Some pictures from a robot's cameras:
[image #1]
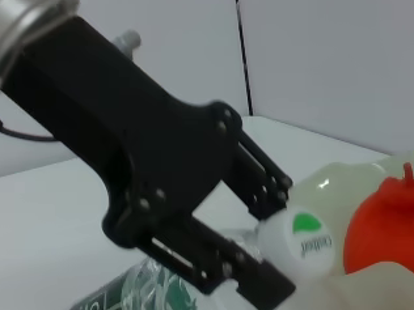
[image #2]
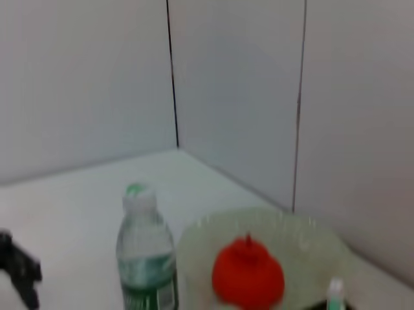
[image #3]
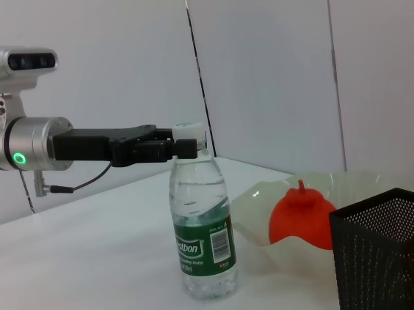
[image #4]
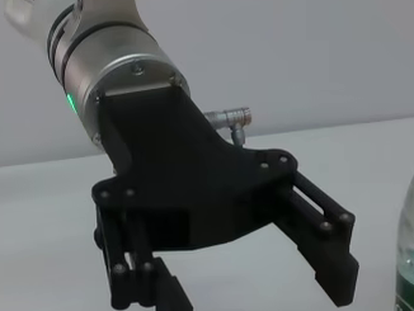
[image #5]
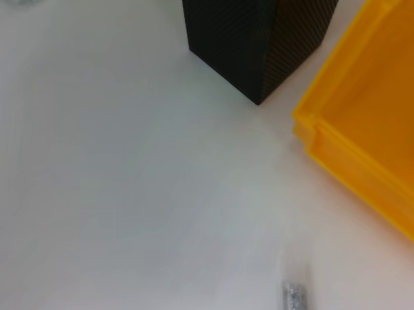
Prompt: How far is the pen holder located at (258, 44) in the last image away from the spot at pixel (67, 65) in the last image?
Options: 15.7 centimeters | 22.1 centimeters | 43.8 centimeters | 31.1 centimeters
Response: 15.7 centimeters

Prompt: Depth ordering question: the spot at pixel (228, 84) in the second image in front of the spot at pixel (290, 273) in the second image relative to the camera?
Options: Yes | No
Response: No

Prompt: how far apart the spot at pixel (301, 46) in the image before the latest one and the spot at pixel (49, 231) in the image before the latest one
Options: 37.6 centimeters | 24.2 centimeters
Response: 37.6 centimeters

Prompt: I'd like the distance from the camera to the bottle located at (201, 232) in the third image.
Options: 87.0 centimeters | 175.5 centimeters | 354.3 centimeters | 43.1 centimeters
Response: 43.1 centimeters

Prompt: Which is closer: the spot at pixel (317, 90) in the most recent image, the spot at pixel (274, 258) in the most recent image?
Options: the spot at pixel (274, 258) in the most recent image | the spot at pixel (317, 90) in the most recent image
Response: the spot at pixel (317, 90) in the most recent image

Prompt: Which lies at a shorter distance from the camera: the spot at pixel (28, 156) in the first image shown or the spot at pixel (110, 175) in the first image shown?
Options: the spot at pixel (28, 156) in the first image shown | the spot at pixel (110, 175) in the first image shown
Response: the spot at pixel (110, 175) in the first image shown

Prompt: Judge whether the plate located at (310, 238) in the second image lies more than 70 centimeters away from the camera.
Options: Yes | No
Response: No

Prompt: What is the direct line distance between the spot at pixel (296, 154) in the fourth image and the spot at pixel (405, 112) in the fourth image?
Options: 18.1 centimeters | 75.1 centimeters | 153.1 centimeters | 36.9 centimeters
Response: 18.1 centimeters

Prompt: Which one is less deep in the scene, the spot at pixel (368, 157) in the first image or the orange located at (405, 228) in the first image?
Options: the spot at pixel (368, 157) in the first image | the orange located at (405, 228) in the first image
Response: the orange located at (405, 228) in the first image

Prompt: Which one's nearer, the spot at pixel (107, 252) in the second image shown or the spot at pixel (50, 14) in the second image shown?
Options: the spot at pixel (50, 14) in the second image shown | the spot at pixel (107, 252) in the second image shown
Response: the spot at pixel (107, 252) in the second image shown

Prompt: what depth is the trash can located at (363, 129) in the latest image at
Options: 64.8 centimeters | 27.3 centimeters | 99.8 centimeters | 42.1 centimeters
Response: 27.3 centimeters

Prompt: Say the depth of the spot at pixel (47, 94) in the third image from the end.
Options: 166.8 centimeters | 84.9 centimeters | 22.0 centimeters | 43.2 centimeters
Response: 84.9 centimeters

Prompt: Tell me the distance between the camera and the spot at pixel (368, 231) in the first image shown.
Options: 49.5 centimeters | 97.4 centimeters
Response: 49.5 centimeters

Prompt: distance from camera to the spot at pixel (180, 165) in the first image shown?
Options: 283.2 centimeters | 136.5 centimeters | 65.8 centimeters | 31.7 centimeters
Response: 31.7 centimeters

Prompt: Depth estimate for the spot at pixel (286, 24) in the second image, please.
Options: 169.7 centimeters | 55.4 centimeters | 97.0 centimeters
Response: 55.4 centimeters

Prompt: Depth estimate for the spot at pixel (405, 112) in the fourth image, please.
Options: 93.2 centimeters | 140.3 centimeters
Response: 93.2 centimeters

